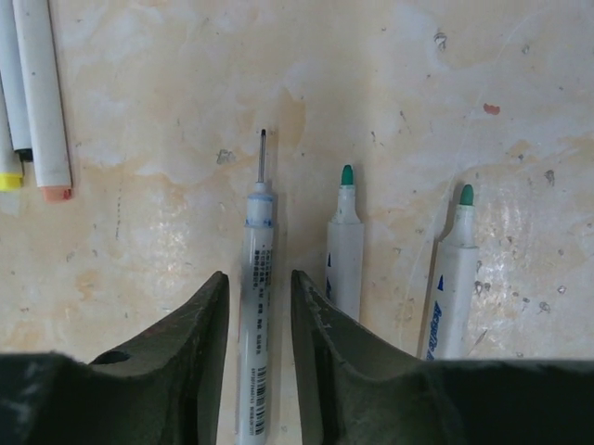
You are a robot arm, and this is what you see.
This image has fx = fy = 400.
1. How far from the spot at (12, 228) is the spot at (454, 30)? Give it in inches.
8
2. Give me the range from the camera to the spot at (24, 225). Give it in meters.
0.18
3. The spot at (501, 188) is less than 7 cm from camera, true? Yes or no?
no
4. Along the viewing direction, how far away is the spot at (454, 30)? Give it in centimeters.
13
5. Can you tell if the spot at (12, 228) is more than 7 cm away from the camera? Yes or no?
yes
